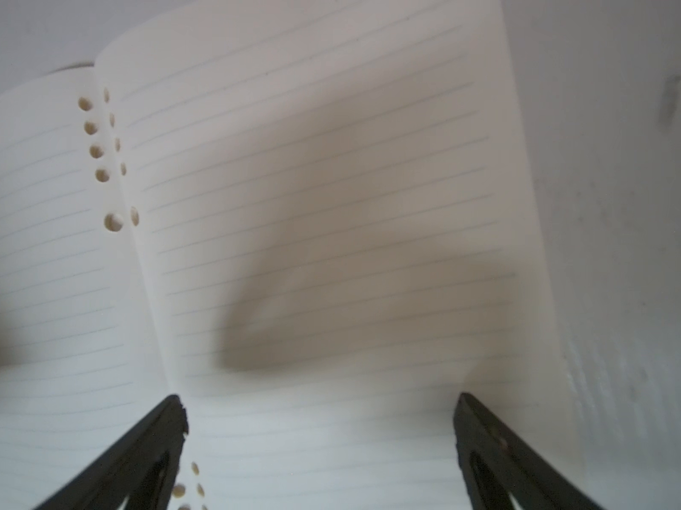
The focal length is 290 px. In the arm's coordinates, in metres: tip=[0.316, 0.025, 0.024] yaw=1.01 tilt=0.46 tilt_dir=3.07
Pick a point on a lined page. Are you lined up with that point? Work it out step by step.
Lined page: pixel (39, 289)
Going straight down, the gripper lands at: (322, 384)
Offset right in the image ≈ -0.140 m
Offset up in the image ≈ 0.030 m
Image right, in the arm's axes = (cos(yaw), sin(yaw)) = (cos(1.01), sin(1.01)) = (0.532, 0.847)
Image up, in the arm's axes = (-sin(yaw), cos(yaw)) = (-0.847, 0.532)
Move = offset right × image right + offset up × image up = -0.140 × (0.532, 0.847) + 0.030 × (-0.847, 0.532) = (-0.100, -0.103) m
Target = tip + move = (0.316, 0.025) + (-0.100, -0.103) = (0.216, -0.078) m
Length of the move = √((-0.100)² + (-0.103)²) = 0.144 m
Lined up (within 0.02 m)? 0.144 ≥ 0.02, so no
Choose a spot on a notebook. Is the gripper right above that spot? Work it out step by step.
Notebook: pixel (232, 218)
Going straight down, the gripper lands at: (322, 384)
Offset right in the image ≈ -0.037 m
Offset up in the image ≈ 0.062 m
Image right, in the arm's axes = (cos(yaw), sin(yaw)) = (cos(1.01), sin(1.01)) = (0.532, 0.847)
Image up, in the arm's axes = (-sin(yaw), cos(yaw)) = (-0.847, 0.532)
Move = offset right × image right + offset up × image up = -0.037 × (0.532, 0.847) + 0.062 × (-0.847, 0.532) = (-0.072, 0.002) m
Target = tip + move = (0.316, 0.025) + (-0.072, 0.002) = (0.244, 0.027) m
Length of the move = √((-0.072)² + 0.002²) = 0.072 m
Lined up (within 0.02 m)? 0.072 ≥ 0.02, so no
